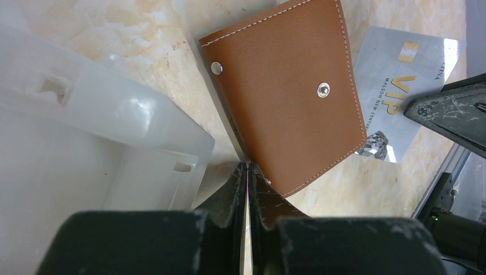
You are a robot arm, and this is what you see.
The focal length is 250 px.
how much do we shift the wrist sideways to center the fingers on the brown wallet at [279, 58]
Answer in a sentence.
For the fingers to line up with the brown wallet at [279, 58], the hand should shift 0.017 m right.
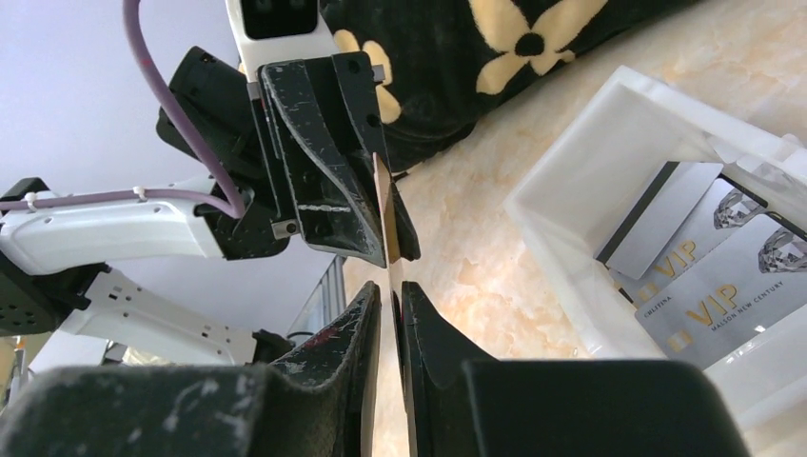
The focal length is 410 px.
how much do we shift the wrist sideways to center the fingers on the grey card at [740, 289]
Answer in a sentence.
For the fingers to line up with the grey card at [740, 289], the hand should shift 0.177 m right.
